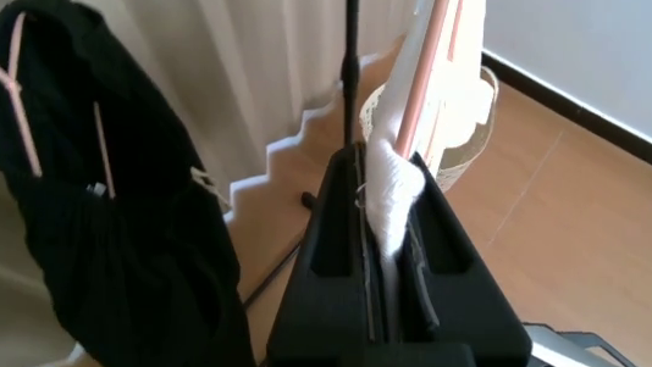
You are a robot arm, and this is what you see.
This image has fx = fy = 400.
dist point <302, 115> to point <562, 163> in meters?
0.97
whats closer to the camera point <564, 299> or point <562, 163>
point <564, 299>
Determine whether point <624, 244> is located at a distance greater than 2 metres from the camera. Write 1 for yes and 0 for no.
0
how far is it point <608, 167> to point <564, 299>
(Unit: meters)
0.54
